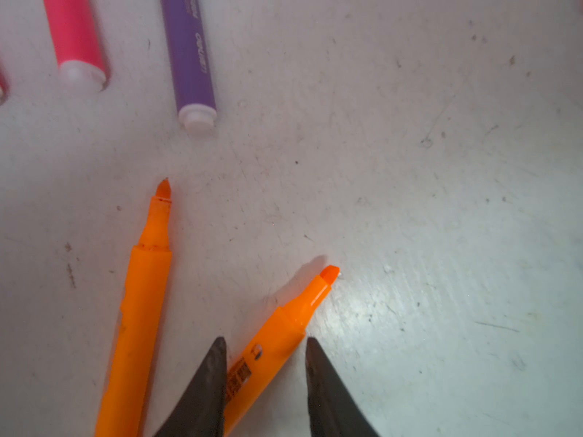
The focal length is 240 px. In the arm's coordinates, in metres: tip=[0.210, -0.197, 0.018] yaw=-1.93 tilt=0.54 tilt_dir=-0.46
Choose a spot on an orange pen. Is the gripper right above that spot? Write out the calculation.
Orange pen: pixel (268, 351)
Where the gripper would land: (264, 352)
Error right in the picture ≈ 0.002 m
Error up in the picture ≈ 0.002 m
Picture right, in the arm's axes = (cos(yaw), sin(yaw)) = (cos(-1.93), sin(-1.93)) = (-0.352, -0.936)
Picture up, in the arm's axes = (-sin(yaw), cos(yaw)) = (0.936, -0.352)
Move = error right · picture right + error up · picture up = 0.002 · (-0.352, -0.936) + 0.002 · (0.936, -0.352) = (0.001, -0.003) m
New position = tip + move = (0.210, -0.197) + (0.001, -0.003) = (0.211, -0.200) m
Length of the move = √(0.001² + (-0.003)²) = 0.003 m
Lined up (within 0.02 m)? 0.003 < 0.02, so yes
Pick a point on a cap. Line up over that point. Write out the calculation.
Cap: pixel (83, 78)
Where the gripper would land: (264, 352)
Error right in the picture ≈ -0.070 m
Error up in the picture ≈ 0.100 m
Picture right, in the arm's axes = (cos(yaw), sin(yaw)) = (cos(-1.93), sin(-1.93)) = (-0.352, -0.936)
Picture up, in the arm's axes = (-sin(yaw), cos(yaw)) = (0.936, -0.352)
Move = error right · picture right + error up · picture up = -0.070 · (-0.352, -0.936) + 0.100 · (0.936, -0.352) = (0.118, 0.030) m
New position = tip + move = (0.210, -0.197) + (0.118, 0.030) = (0.328, -0.167) m
Length of the move = √(0.118² + 0.030²) = 0.122 m
Already lined up (within 0.02 m)? 0.122 ≥ 0.02, so no
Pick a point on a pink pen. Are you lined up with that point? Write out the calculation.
Pink pen: pixel (69, 14)
Where the gripper would land: (264, 352)
Error right in the picture ≈ -0.076 m
Error up in the picture ≈ 0.124 m
Picture right, in the arm's axes = (cos(yaw), sin(yaw)) = (cos(-1.93), sin(-1.93)) = (-0.352, -0.936)
Picture up, in the arm's axes = (-sin(yaw), cos(yaw)) = (0.936, -0.352)
Move = error right · picture right + error up · picture up = -0.076 · (-0.352, -0.936) + 0.124 · (0.936, -0.352) = (0.143, 0.027) m
New position = tip + move = (0.210, -0.197) + (0.143, 0.027) = (0.353, -0.170) m
Length of the move = √(0.143² + 0.027²) = 0.146 m
Lined up (within 0.02 m)? 0.146 ≥ 0.02, so no
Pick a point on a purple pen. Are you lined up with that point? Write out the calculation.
Purple pen: pixel (190, 69)
Where the gripper would land: (264, 352)
Error right in the picture ≈ -0.029 m
Error up in the picture ≈ 0.105 m
Picture right, in the arm's axes = (cos(yaw), sin(yaw)) = (cos(-1.93), sin(-1.93)) = (-0.352, -0.936)
Picture up, in the arm's axes = (-sin(yaw), cos(yaw)) = (0.936, -0.352)
Move = error right · picture right + error up · picture up = -0.029 · (-0.352, -0.936) + 0.105 · (0.936, -0.352) = (0.108, -0.010) m
New position = tip + move = (0.210, -0.197) + (0.108, -0.010) = (0.318, -0.207) m
Length of the move = √(0.108² + (-0.010)²) = 0.108 m
Lined up (within 0.02 m)? 0.108 ≥ 0.02, so no
